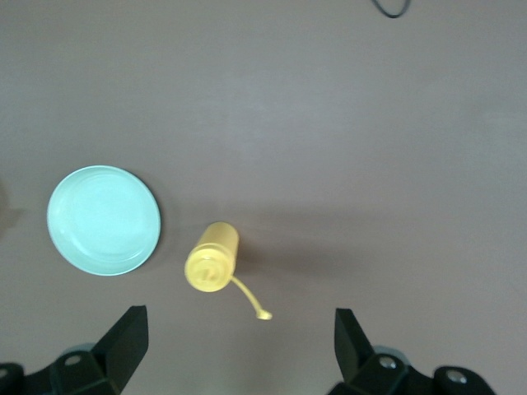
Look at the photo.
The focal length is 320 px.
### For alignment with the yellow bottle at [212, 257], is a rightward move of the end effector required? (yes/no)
no

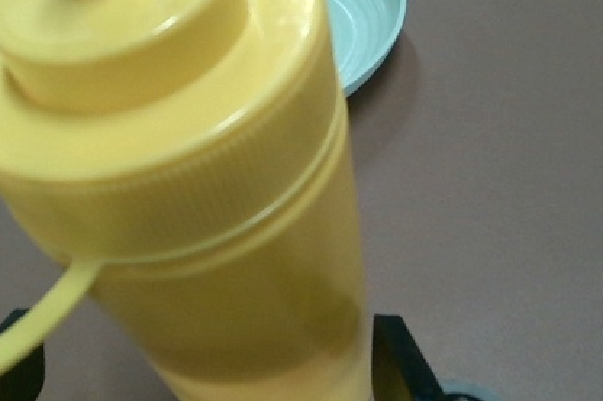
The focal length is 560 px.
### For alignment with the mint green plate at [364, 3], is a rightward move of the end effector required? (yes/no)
yes

